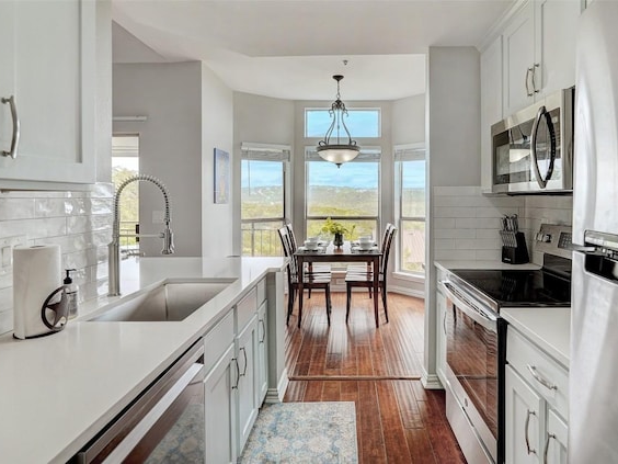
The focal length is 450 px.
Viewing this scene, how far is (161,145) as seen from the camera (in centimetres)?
445

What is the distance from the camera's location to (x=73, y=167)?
1313 mm

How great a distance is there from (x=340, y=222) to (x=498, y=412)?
4.99m

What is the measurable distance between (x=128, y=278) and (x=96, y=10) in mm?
1278

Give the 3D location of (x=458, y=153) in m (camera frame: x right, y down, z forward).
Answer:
(1.07, -0.56, 3.19)

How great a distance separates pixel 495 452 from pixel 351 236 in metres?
4.45

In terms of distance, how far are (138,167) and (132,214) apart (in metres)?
0.61

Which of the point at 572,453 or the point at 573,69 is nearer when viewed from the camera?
the point at 572,453

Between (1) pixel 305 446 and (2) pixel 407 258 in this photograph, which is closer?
(1) pixel 305 446

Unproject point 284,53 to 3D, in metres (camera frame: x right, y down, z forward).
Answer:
(-0.19, -1.35, 3.41)

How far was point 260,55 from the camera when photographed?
11.4 ft

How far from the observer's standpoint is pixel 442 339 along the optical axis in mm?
2995

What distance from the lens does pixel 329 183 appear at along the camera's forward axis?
262 inches

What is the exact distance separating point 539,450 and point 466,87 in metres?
2.50

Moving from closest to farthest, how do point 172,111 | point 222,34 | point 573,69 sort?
point 573,69
point 222,34
point 172,111

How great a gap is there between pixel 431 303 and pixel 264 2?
7.34 ft

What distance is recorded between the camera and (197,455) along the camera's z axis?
4.81ft

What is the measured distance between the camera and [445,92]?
318cm

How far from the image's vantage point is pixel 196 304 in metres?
2.40

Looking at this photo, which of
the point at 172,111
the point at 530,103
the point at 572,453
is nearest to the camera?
the point at 572,453

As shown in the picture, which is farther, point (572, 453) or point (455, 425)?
point (455, 425)

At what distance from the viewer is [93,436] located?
836 millimetres

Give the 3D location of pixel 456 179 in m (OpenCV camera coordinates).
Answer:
(1.05, -0.38, 3.19)
